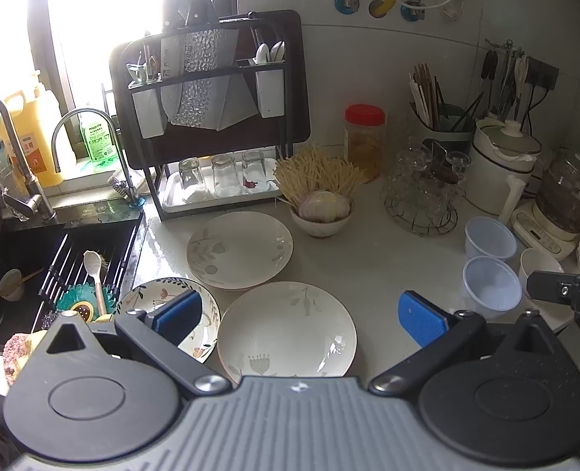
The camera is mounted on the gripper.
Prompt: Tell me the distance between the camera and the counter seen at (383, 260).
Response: 20.9 inches

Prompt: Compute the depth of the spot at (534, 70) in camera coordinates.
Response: 24.1 inches

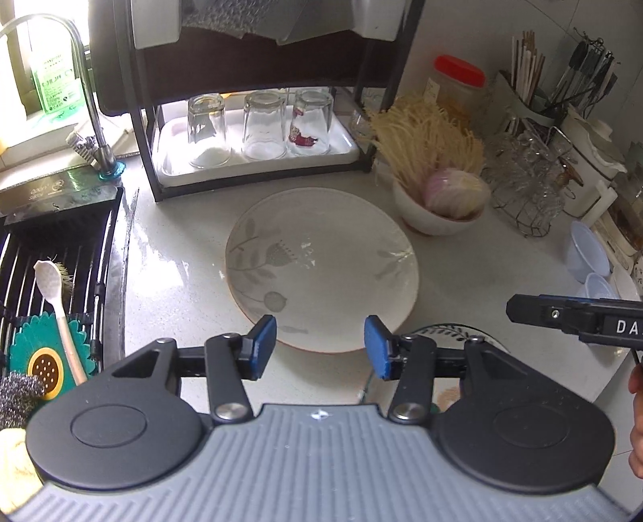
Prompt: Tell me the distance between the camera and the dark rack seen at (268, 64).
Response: 12.3 inches

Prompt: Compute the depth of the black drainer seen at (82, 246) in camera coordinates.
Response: 13.9 inches

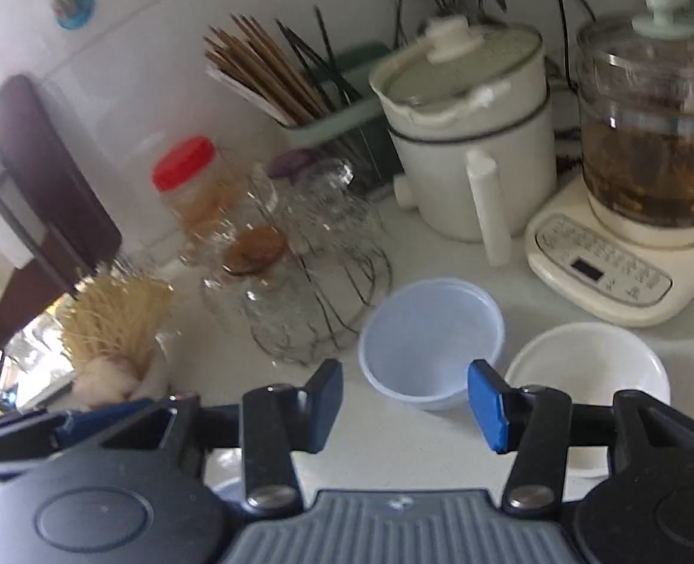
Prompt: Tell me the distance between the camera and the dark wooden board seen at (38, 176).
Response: 18.6 inches

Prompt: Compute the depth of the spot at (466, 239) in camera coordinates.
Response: 18.2 inches

